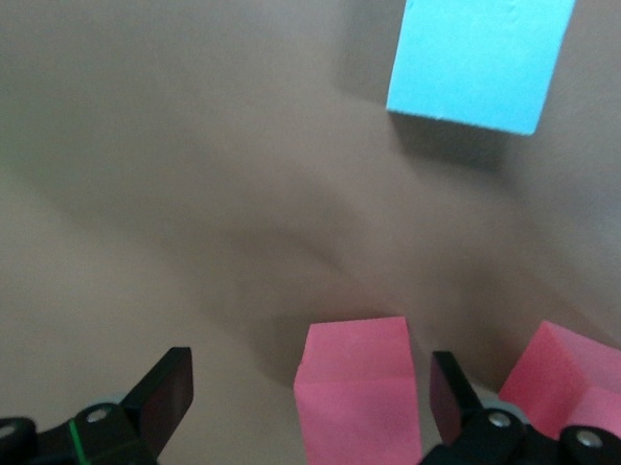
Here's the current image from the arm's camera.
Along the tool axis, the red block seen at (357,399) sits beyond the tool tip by 0.02 m.
